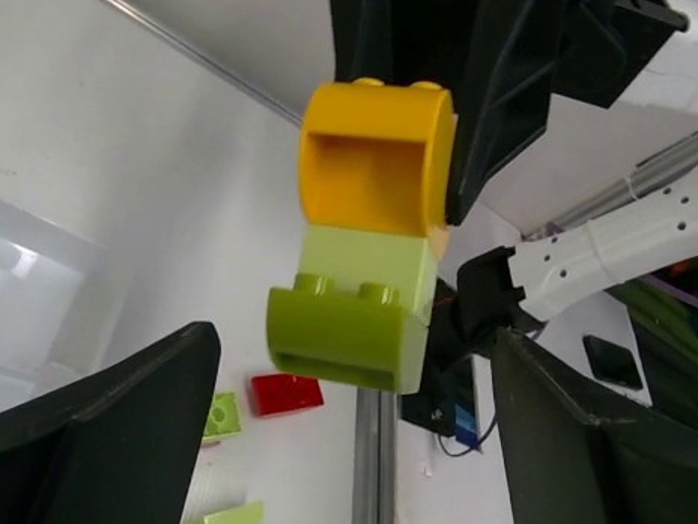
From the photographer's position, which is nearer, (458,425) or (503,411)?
(503,411)

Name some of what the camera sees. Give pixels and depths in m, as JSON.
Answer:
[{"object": "green brick", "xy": [342, 336], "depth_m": 0.132}]

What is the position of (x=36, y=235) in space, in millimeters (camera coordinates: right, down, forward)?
(-213, -18, 411)

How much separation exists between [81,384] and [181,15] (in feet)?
2.13

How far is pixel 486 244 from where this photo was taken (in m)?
0.85

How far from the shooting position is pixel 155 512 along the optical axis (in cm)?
11.2

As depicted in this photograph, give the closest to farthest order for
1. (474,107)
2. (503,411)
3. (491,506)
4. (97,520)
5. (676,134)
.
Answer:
(97,520) < (503,411) < (474,107) < (491,506) < (676,134)

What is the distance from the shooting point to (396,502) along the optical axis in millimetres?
523

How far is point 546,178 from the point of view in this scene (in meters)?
0.85

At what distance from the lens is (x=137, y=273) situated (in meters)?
0.47

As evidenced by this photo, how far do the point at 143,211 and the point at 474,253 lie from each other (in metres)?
0.47

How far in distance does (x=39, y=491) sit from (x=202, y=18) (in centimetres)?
67.4

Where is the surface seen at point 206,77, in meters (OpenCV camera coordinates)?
(-0.149, -0.194, 0.631)

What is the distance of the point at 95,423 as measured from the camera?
3.52 inches

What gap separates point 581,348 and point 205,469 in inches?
25.95

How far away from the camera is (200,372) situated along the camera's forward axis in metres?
0.14

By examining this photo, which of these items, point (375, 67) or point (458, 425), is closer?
point (375, 67)

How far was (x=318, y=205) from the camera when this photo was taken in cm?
15.0
